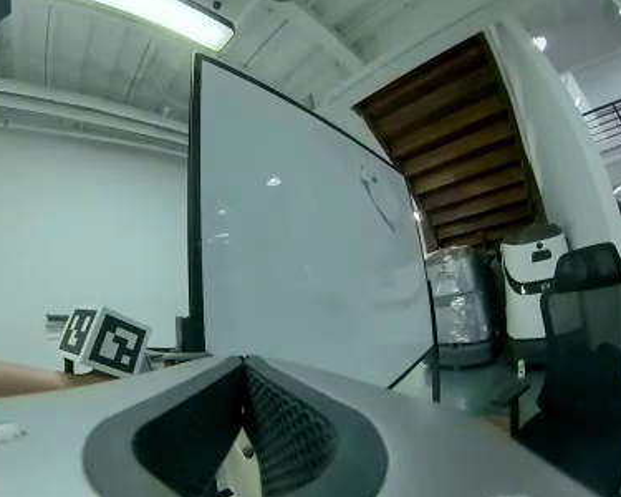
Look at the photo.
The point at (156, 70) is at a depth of 1.36 meters.
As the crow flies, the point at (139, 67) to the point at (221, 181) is 1.80 meters.
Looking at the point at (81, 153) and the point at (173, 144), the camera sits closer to the point at (81, 153).
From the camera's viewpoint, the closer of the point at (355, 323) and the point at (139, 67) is the point at (355, 323).
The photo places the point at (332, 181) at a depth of 0.73 meters.
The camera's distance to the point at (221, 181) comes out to 0.43 meters.
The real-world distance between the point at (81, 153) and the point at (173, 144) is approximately 0.82 meters.
